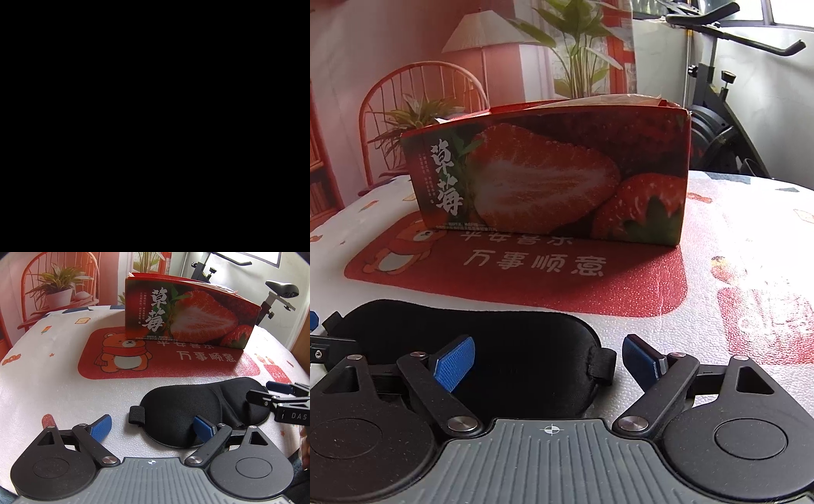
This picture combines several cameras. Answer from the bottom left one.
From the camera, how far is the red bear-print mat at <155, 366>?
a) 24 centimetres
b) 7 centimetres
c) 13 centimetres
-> a
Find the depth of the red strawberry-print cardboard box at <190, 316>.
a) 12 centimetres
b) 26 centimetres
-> b
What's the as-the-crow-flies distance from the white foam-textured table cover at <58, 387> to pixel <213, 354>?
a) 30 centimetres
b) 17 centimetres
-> a
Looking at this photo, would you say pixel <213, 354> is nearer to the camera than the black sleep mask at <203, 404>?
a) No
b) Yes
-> a
